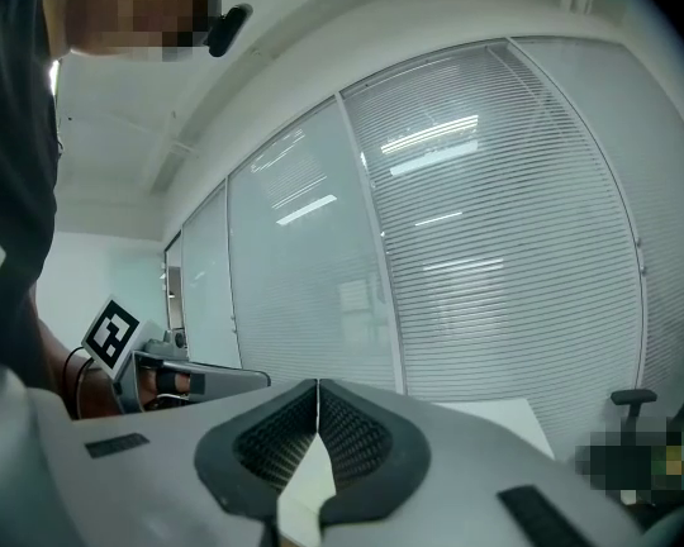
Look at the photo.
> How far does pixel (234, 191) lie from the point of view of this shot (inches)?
Roughly 49.3in
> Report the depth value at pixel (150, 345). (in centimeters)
Roughly 13.7cm
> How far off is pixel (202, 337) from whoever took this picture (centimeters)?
Roughly 139.8cm
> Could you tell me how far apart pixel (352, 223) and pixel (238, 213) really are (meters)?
Roughly 0.885m
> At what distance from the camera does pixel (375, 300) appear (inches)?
Roughly 30.5in
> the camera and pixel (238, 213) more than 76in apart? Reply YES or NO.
NO
